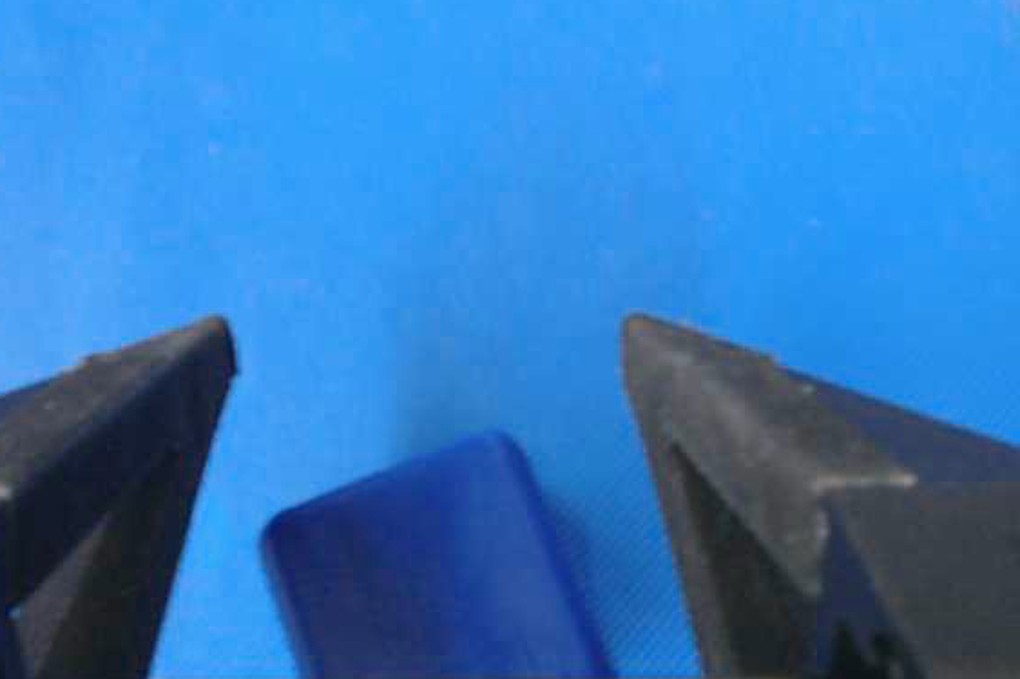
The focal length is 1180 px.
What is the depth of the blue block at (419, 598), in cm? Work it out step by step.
True size ≈ 3.7 cm
Edges: (291, 641), (566, 549)
Apparent size = √((566 - 291)² + (641 - 549)²) = 290 px
Depth = focal length · true size / apparent size = 1180 · 3.7 / 290 = 15.1 cm
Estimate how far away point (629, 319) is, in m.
0.150
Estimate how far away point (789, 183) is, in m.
0.209
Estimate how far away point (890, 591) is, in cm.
8.1
